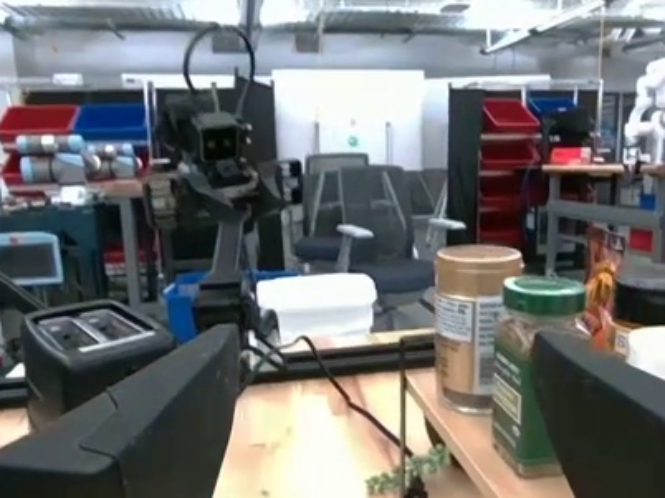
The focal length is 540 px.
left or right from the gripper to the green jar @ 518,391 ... Right
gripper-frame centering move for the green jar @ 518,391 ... Right by 3 inches and down by 5 inches
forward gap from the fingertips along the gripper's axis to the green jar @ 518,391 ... 6 inches
